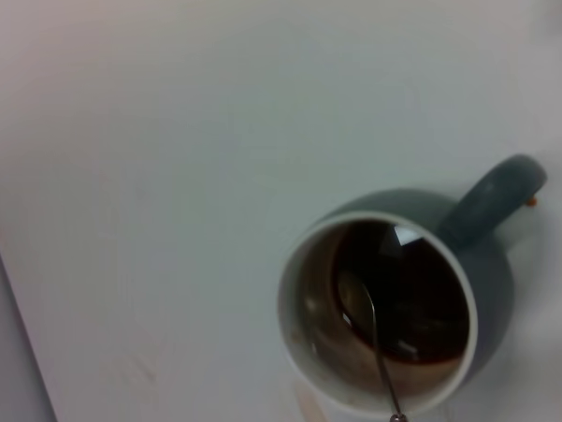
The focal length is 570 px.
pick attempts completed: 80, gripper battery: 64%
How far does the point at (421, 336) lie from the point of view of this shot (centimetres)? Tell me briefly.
The depth of the point at (421, 336) is 28.1 cm.
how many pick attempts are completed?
80 pick attempts
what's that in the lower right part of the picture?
it's a grey mug with dark liquid and a spoon in it.
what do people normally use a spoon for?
stirring or scooping food and drinks
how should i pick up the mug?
by the handle, keeping it upright
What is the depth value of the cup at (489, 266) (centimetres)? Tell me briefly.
The cup at (489, 266) is at a depth of 23.1 cm.
